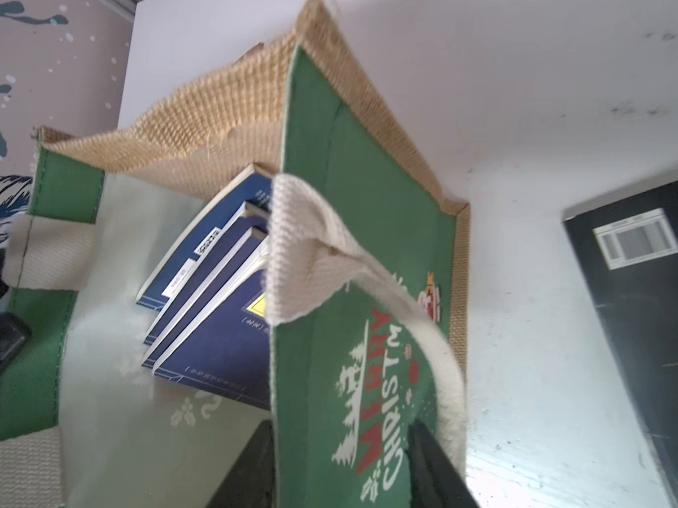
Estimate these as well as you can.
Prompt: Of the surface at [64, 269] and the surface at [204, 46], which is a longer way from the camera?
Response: The surface at [204, 46] is deeper.

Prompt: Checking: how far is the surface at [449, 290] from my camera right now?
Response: Looks like 28.0 cm.

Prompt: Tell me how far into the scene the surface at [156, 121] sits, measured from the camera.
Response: It's about 13.9 cm away.

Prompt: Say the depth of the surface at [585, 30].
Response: Close to 26.5 cm.

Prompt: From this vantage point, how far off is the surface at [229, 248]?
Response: I'd estimate 21.0 cm.

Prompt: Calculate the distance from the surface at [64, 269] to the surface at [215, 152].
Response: About 11.6 cm.

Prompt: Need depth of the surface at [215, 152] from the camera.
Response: 16.8 cm or so.

